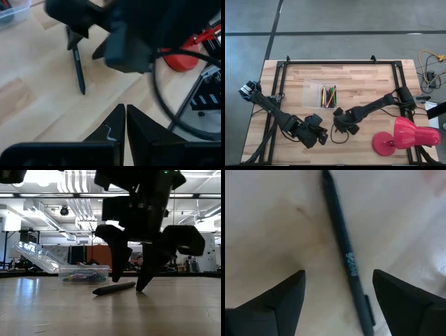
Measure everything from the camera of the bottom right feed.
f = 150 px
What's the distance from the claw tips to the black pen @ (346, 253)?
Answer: Roughly 2 cm.
